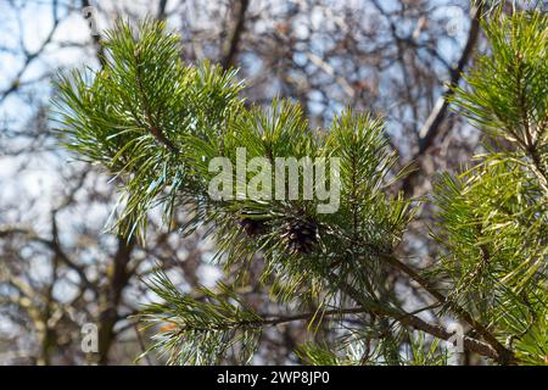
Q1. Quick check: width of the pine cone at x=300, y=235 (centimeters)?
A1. 3.9 cm

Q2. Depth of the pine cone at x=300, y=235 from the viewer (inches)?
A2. 46.5 in

